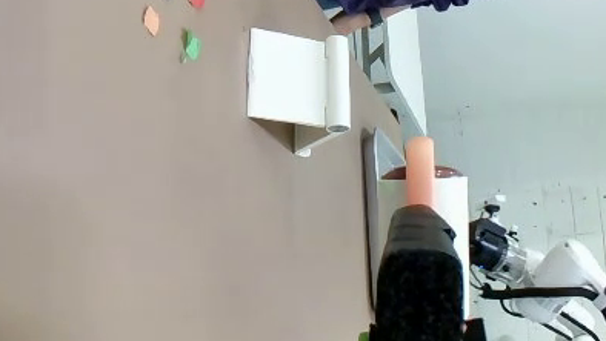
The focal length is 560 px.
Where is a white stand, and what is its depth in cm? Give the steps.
Position in the image: (296, 74)
Endpoints: (248, 92), (349, 92)
Apparent span = 349 - 248 = 101 px
Actual span ~ 10.9 cm
Distance from the camera = focal length * actual span / apparent span = 560 * 10.9 / 101 = 60.4 cm
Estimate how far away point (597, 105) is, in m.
4.075
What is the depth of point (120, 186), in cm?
34.7
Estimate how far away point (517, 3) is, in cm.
320.0
